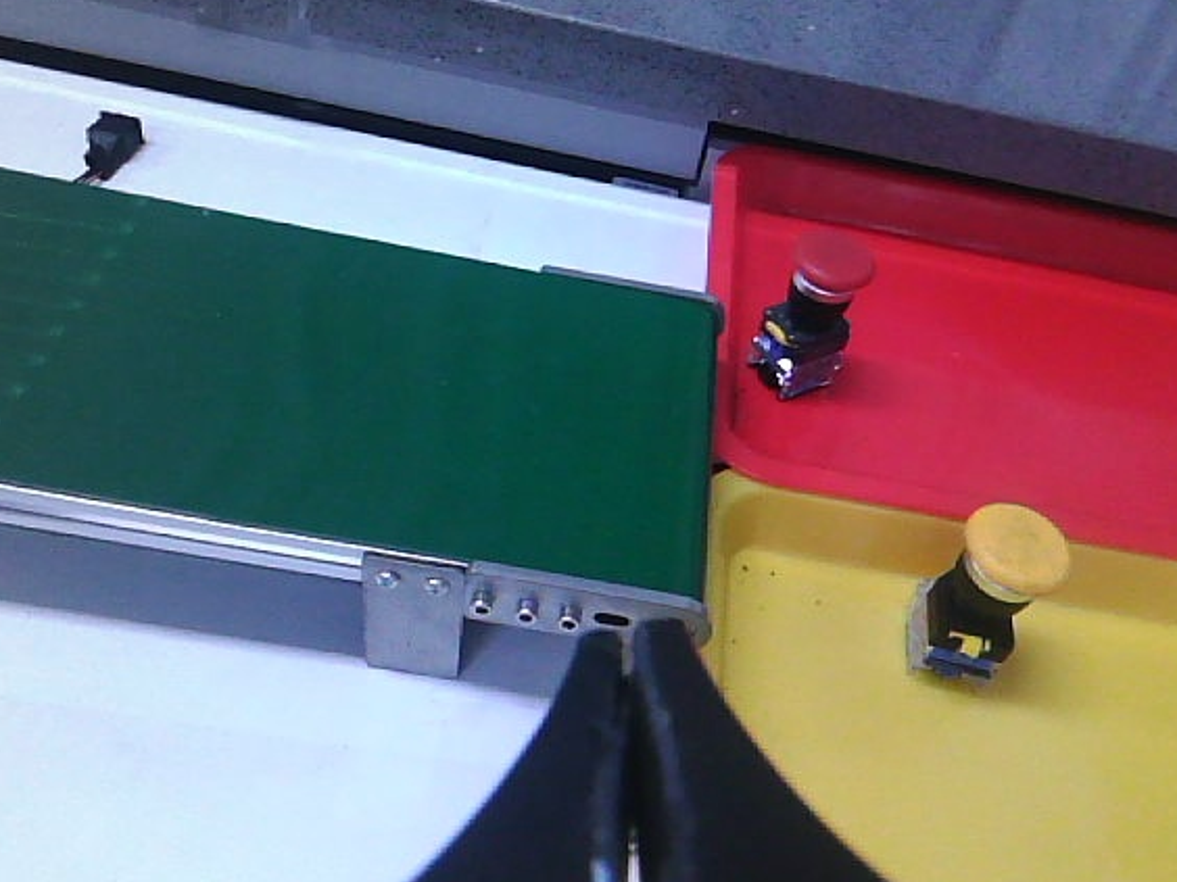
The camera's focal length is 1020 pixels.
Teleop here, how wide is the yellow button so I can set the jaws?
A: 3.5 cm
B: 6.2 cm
A
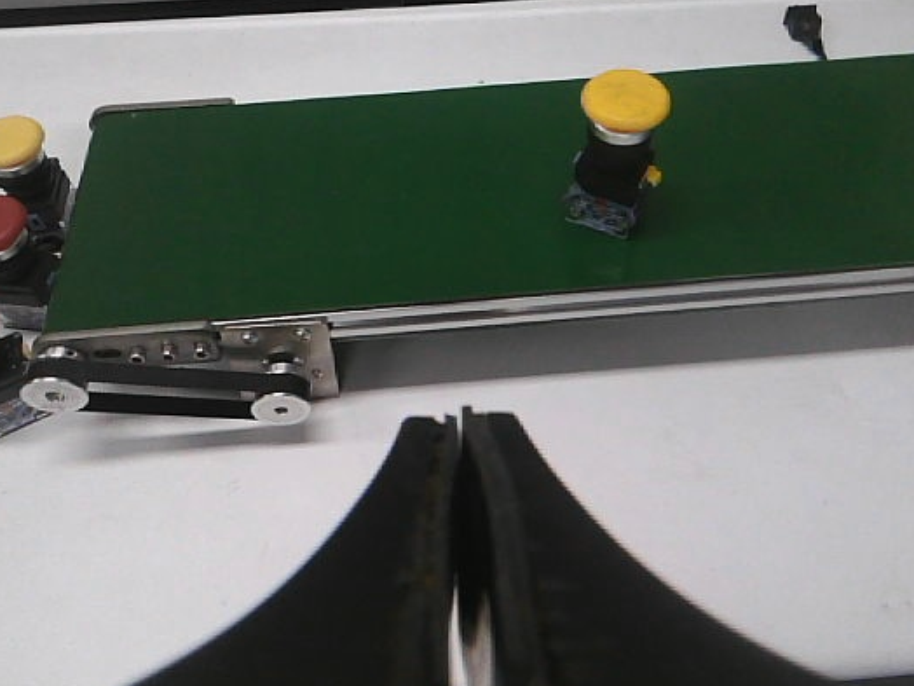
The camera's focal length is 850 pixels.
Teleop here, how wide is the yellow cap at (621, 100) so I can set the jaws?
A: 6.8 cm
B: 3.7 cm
B
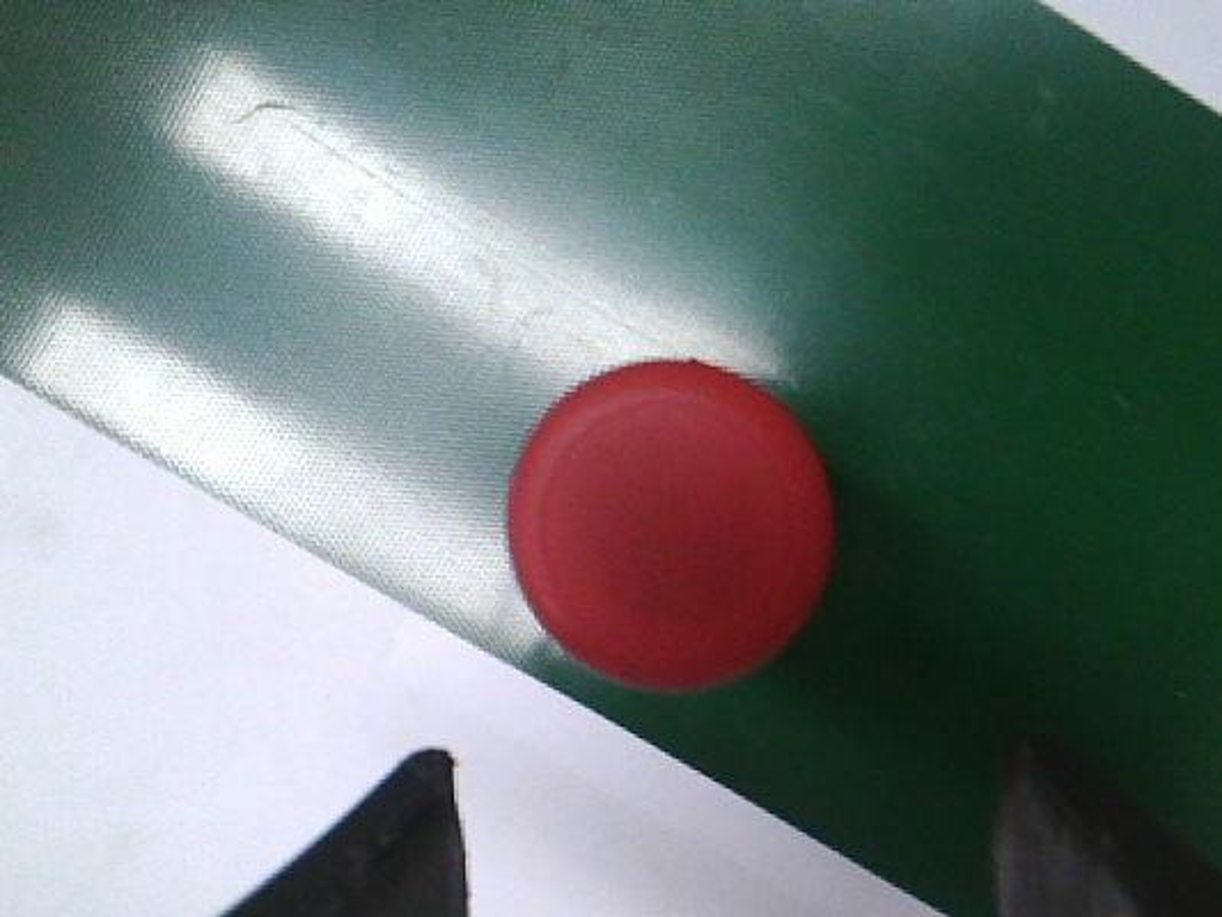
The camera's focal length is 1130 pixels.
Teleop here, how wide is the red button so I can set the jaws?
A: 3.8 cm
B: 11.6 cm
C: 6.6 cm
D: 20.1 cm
A
